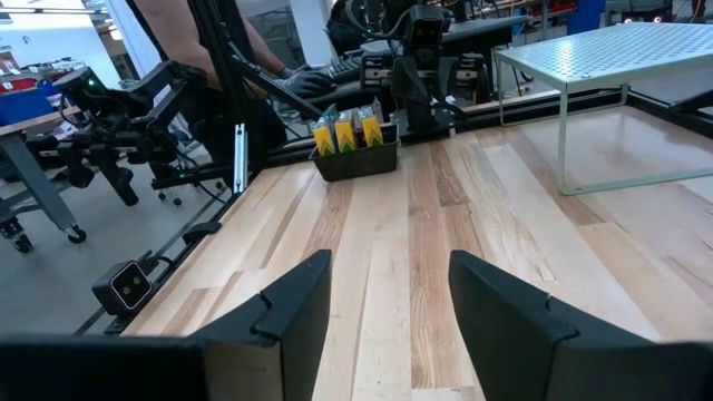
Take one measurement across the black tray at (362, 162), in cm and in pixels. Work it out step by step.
True size ≈ 14.5 cm
Edge pixels: (314, 163), (397, 146)
Size in pixels = sqrt((397 - 314)^2 + (163 - 146)^2) = 85 px
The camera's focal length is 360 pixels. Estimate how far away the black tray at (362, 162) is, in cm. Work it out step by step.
Distance = focal length * true size / size in pixels = 360 * 14.5 / 85 = 61.4 cm
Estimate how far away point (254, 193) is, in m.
0.680
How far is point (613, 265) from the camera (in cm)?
31.9
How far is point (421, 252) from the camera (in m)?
0.400
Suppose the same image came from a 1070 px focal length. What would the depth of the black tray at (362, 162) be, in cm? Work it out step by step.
Distance = focal length * true size / size in pixels = 1070 * 14.5 / 85 = 182.5 cm
